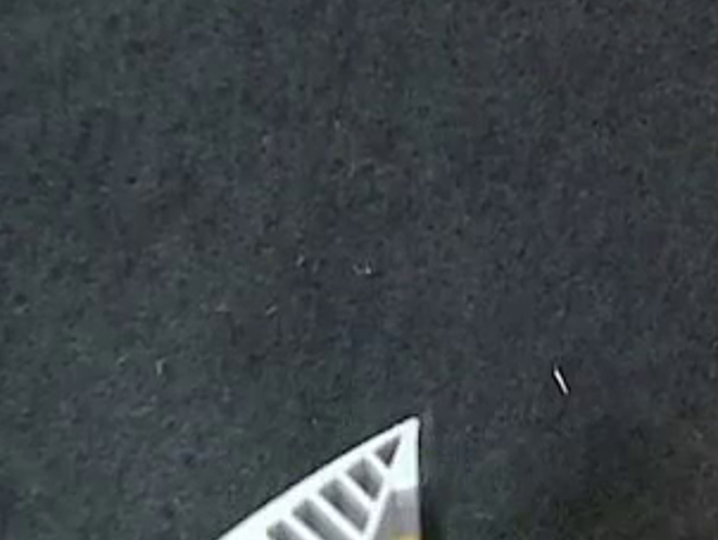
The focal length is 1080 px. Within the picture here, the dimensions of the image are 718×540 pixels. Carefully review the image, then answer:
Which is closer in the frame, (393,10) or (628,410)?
(628,410)

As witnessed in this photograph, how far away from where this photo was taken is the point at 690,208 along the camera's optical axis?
17.2cm

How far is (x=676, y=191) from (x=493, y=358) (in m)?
0.04

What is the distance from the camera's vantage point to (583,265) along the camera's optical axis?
0.561ft

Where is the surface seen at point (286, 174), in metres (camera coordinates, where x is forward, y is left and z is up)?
(0.180, 0.012, 0.016)

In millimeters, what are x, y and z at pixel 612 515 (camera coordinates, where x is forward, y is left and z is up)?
(160, -38, -37)

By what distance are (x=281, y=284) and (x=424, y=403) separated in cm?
3.0

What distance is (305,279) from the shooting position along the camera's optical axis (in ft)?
0.57

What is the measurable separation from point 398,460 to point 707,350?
6.4 cm

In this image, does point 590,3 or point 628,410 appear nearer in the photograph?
point 628,410

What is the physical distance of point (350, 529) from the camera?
0.12m

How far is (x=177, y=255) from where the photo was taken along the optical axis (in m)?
0.18

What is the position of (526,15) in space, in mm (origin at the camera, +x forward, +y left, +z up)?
(184, -29, 44)

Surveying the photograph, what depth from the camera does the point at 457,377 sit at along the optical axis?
0.17m

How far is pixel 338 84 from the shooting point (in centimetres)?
18.4

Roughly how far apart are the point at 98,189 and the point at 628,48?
91mm

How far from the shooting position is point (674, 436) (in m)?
0.16

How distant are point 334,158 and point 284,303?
0.03 metres

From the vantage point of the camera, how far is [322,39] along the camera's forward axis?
18.6 cm
